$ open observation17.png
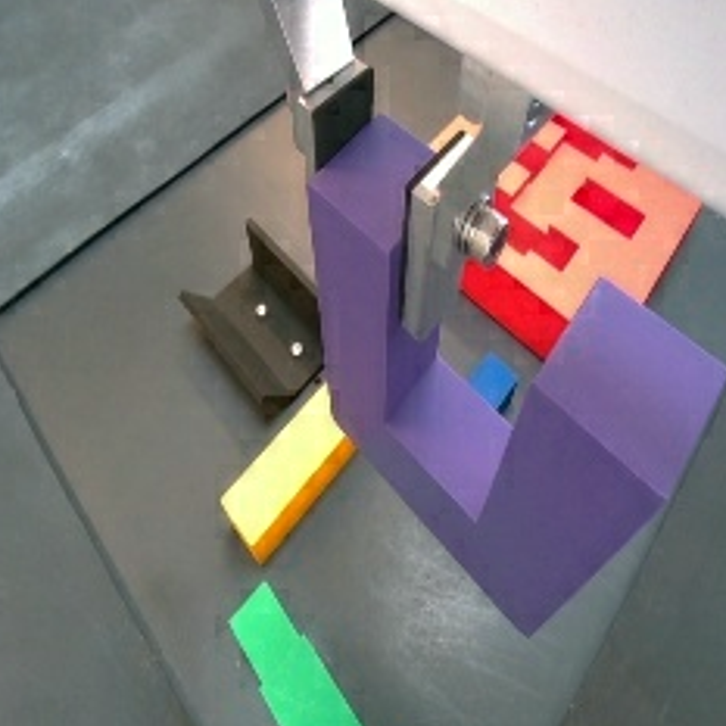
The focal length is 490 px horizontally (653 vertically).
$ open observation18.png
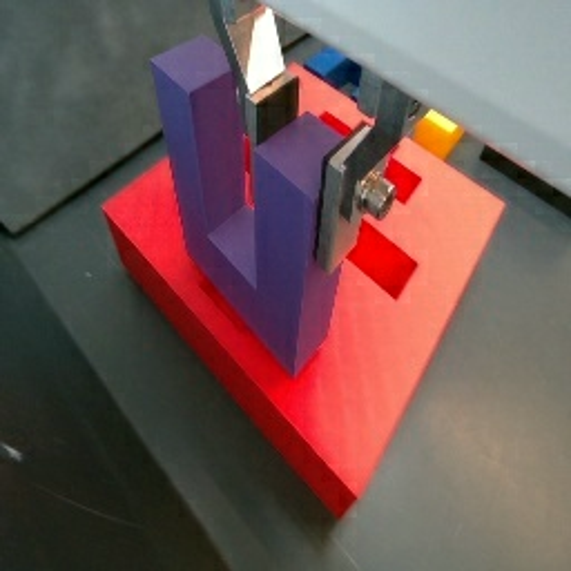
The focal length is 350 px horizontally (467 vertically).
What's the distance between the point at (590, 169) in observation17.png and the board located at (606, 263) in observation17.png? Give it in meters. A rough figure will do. 0.10 meters
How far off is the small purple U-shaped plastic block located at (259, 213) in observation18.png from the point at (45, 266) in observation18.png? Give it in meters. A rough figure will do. 0.24 meters
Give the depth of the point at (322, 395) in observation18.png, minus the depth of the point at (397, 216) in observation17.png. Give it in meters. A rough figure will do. 0.08 meters
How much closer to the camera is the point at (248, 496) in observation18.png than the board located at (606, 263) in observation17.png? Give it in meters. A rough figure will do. 0.20 meters
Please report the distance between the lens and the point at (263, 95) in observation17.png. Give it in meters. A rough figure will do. 0.61 meters
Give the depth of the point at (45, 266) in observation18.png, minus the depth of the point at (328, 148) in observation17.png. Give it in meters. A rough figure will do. 0.17 meters
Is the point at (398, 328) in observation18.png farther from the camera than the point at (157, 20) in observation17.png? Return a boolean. false
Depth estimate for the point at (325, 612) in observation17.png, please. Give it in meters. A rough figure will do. 0.35 meters
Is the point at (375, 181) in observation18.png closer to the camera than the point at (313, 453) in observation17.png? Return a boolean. true
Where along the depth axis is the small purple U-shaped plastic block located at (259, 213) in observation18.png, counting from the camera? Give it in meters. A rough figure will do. 0.15 meters
